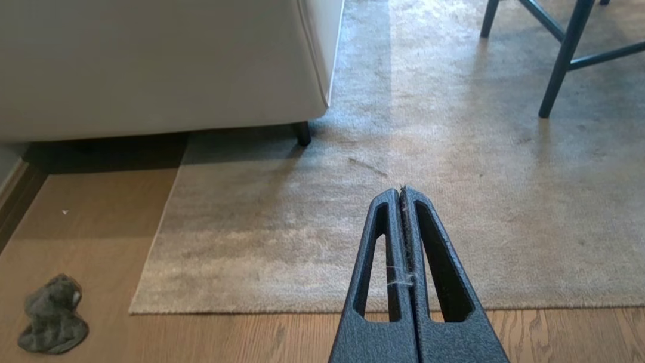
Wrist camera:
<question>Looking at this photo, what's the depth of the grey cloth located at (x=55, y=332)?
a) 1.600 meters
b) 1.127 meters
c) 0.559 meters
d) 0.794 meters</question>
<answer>d</answer>
